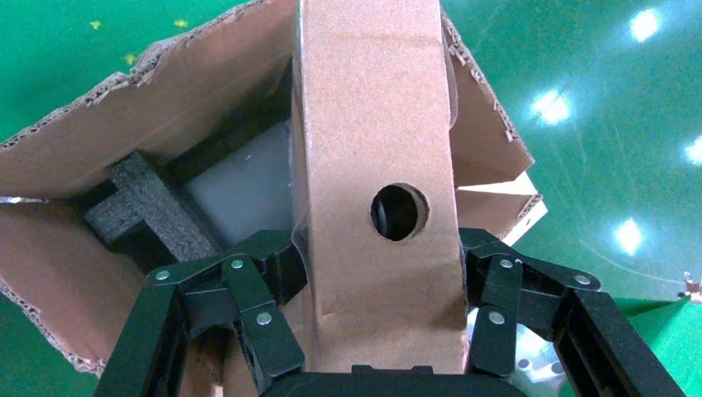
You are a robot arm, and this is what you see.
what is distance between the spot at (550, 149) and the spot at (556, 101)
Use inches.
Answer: 3.4 in
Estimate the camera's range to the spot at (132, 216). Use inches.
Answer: 16.2 in
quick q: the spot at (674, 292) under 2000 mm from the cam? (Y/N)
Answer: Y
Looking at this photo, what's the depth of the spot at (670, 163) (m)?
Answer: 0.714 m
